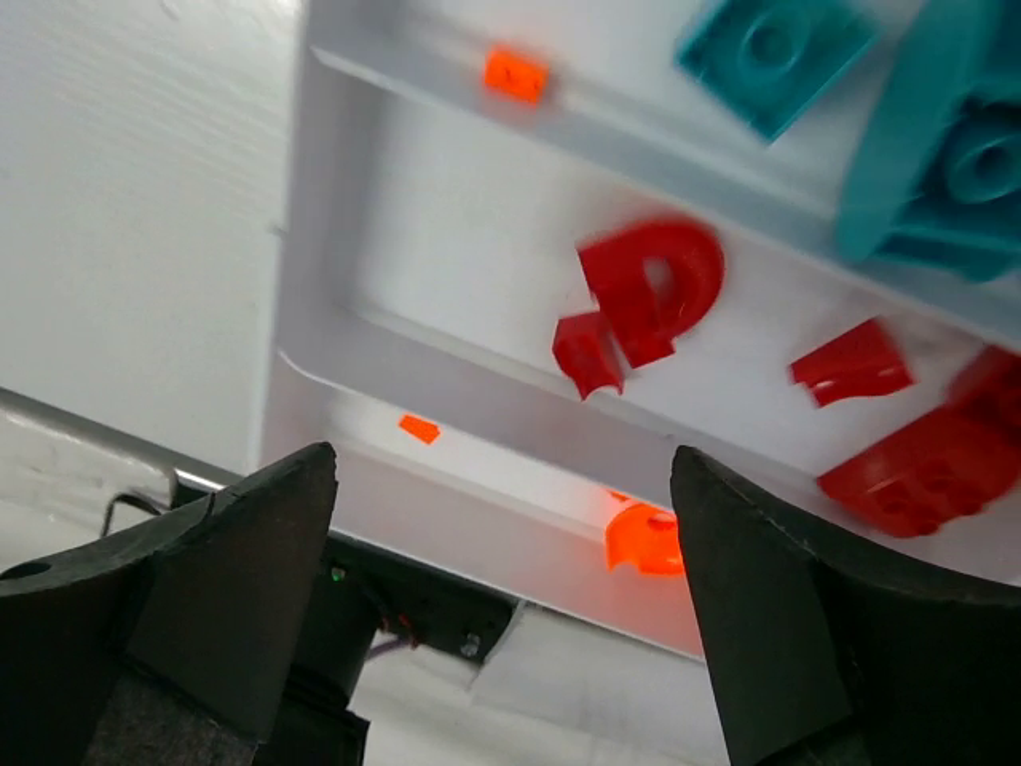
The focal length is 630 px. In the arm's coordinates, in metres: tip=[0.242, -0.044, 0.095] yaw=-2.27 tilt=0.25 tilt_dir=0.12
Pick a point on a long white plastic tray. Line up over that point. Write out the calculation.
Long white plastic tray: pixel (444, 200)
Where the gripper would land: (554, 278)
Gap right in the picture ≈ -0.036 m
Gap up in the picture ≈ 0.024 m
Picture right, in the arm's axes = (cos(yaw), sin(yaw)) = (cos(-2.27), sin(-2.27)) = (-0.644, -0.765)
Picture up, in the arm's axes = (-sin(yaw), cos(yaw)) = (0.765, -0.644)
Move = gap right * picture right + gap up * picture up = -0.036 * (-0.644, -0.765) + 0.024 * (0.765, -0.644) = (0.042, 0.012) m
Target = tip + move = (0.242, -0.044) + (0.042, 0.012) = (0.284, -0.032) m
Distance to move = sqrt(0.042^2 + 0.012^2) = 0.044 m
Lined up to begin with (within 0.02 m)? 0.044 >= 0.02, so no
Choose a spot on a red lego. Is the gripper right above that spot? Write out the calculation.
Red lego: pixel (934, 471)
Where the gripper would land: (554, 278)
Gap right in the picture ≈ 0.133 m
Gap up in the picture ≈ -0.050 m
Picture right, in the arm's axes = (cos(yaw), sin(yaw)) = (cos(-2.27), sin(-2.27)) = (-0.644, -0.765)
Picture up, in the arm's axes = (-sin(yaw), cos(yaw)) = (0.765, -0.644)
Move = gap right * picture right + gap up * picture up = 0.133 * (-0.644, -0.765) + (-0.050) * (0.765, -0.644) = (-0.124, -0.070) m
Target = tip + move = (0.242, -0.044) + (-0.124, -0.070) = (0.118, -0.114) m
Distance to move = sqrt((-0.124)^2 + (-0.070)^2) = 0.142 m
Lined up (within 0.02 m)? 0.142 >= 0.02, so no
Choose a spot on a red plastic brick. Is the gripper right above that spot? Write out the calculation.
Red plastic brick: pixel (859, 363)
Where the gripper would land: (554, 278)
Gap right in the picture ≈ 0.100 m
Gap up in the picture ≈ -0.014 m
Picture right, in the arm's axes = (cos(yaw), sin(yaw)) = (cos(-2.27), sin(-2.27)) = (-0.644, -0.765)
Picture up, in the arm's axes = (-sin(yaw), cos(yaw)) = (0.765, -0.644)
Move = gap right * picture right + gap up * picture up = 0.100 * (-0.644, -0.765) + (-0.014) * (0.765, -0.644) = (-0.075, -0.067) m
Target = tip + move = (0.242, -0.044) + (-0.075, -0.067) = (0.167, -0.111) m
Distance to move = sqrt((-0.075)^2 + (-0.067)^2) = 0.101 m
Lined up (within 0.02 m)? 0.101 >= 0.02, so no
